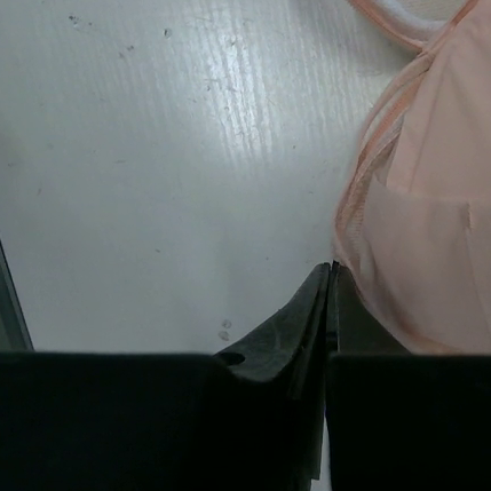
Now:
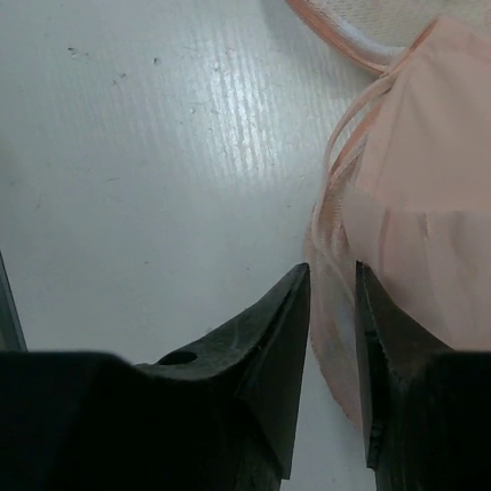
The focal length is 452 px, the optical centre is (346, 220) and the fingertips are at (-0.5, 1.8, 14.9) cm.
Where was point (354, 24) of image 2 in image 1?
out of view
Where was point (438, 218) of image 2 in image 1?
[483, 208]
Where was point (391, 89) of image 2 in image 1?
[430, 69]
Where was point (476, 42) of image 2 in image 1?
out of view
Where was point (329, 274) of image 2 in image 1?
[358, 267]
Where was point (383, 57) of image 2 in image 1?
[422, 32]
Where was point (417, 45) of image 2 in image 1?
[459, 19]
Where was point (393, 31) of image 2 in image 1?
[431, 3]
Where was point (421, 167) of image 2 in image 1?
[465, 154]
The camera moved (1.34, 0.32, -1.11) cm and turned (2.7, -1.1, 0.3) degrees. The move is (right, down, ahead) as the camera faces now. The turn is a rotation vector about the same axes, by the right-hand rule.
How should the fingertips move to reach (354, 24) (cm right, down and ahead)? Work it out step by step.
Match in image 1: out of view, so can't triangulate
Depth by eye ≈ 15.3 cm
Right of the camera = (x − centre x) × depth ÷ focal length = (354 − 346) × 15.3 ÷ 452 = 0.3 cm
Down from the camera = (y − centre y) × depth ÷ focal length = (24 − 220) × 15.3 ÷ 452 = -6.6 cm
Offset = (right, down, depth) − fingertips = (0.3, -6.6, 15.3) − (-0.5, 1.8, 14.9) = (0.8, -8.4, 0.4) cm
If I closed now, would that point be between the fingertips? no
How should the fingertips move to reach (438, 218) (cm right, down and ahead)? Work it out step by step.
Match in image 1: (483, 208)
Lens distortion: small
Corrected for the turn = (483, 208) rotated by (-2.7, 1.1, -0.3) degrees = (492, 229)
Disparity in x = 492 − 438 = 54 px
Pixels from centre = 492 − 346 = 146 px
Depth = (focal length × move right − pixels from centre × move ahead) ÷ disparity = (452 × 1.34 − 146 × (-1.11)) ÷ 54 = (605.68 − (-162.06)) ÷ 54 = 767.74 ÷ 54 = 14.2 cm
Right of the camera = (x − centre x) × depth ÷ focal length = (438 − 346) × 14.2 ÷ 452 = 2.9 cm
Down from the camera = (y − centre y) × depth ÷ focal length = (218 − 220) × 14.2 ÷ 452 = -0.1 cm
Offset = (right, down, depth) − fingertips = (2.9, -0.1, 14.2) − (-0.5, 1.8, 14.9) = (3.4, -1.9, -0.7) cm
If I closed now, would that point be between the fingertips? maybe
